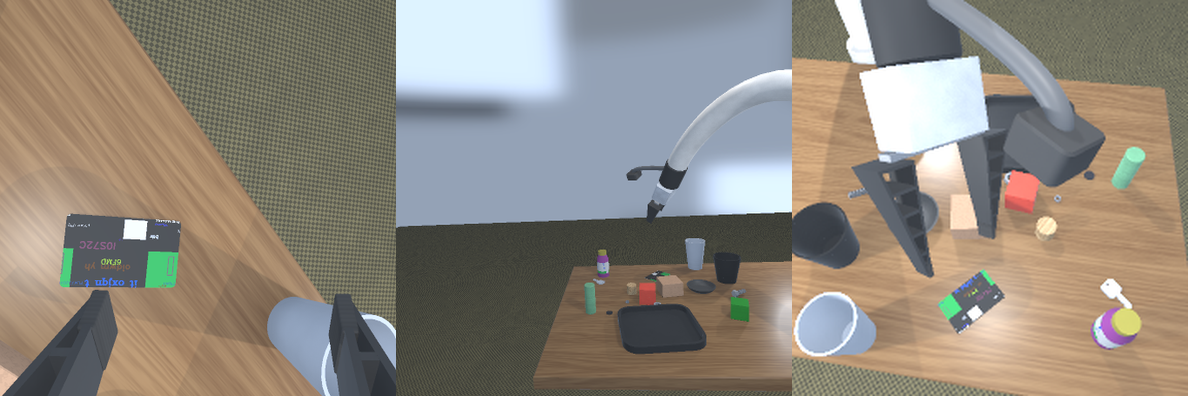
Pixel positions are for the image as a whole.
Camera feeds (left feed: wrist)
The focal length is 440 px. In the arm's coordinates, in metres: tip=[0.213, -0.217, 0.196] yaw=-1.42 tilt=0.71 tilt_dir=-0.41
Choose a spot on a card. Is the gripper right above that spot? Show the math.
Card: at (119, 251)
Going straight down, the gripper lands at: (125, 240)
Offset right in the image: about -0.004 m
Offset up in the image: about -0.008 m
Image right, in the arm's axes = (cos(yaw), sin(yaw)) = (cos(-1.42), sin(-1.42)) = (0.150, -0.989)
Image up, in the arm's axes = (-sin(yaw), cos(yaw)) = (0.989, 0.150)
Move = offset right * image right + offset up * image up = -0.004 * (0.150, -0.989) + (-0.008) * (0.989, 0.150) = (-0.009, 0.003) m
Target = tip + move = (0.213, -0.217) + (-0.009, 0.003) = (0.204, -0.214) m
Distance to move = sqrt((-0.009)^2 + 0.003^2) = 0.009 m
Lined up (within 0.02 m)? 0.009 < 0.02, so yes
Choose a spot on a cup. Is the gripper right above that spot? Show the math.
Cup: at (310, 342)
Going straight down, the gripper lands at: (125, 240)
Offset right in the image: about 0.118 m
Offset up in the image: about -0.068 m
Image right, in the arm's axes = (cos(yaw), sin(yaw)) = (cos(-1.42), sin(-1.42)) = (0.150, -0.989)
Image up, in the arm's axes = (-sin(yaw), cos(yaw)) = (0.989, 0.150)
Move = offset right * image right + offset up * image up = 0.118 * (0.150, -0.989) + (-0.068) * (0.989, 0.150) = (-0.050, -0.127) m
Target = tip + move = (0.213, -0.217) + (-0.050, -0.127) = (0.163, -0.344) m
Distance to move = sqrt((-0.050)^2 + (-0.127)^2) = 0.136 m
Lined up (within 0.02 m)? 0.136 >= 0.02, so no
